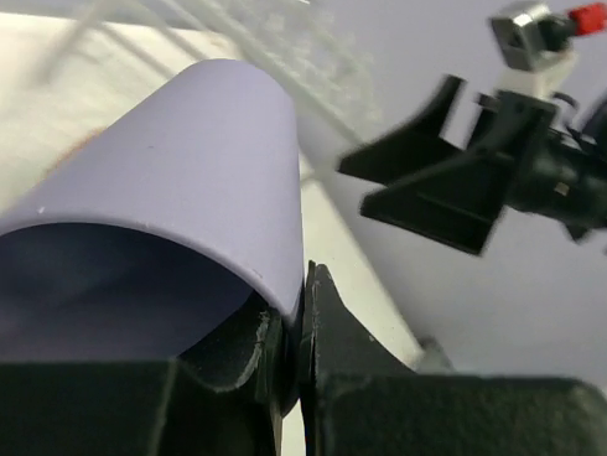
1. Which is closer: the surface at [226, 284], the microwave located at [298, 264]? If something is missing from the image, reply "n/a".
n/a
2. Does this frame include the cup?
yes
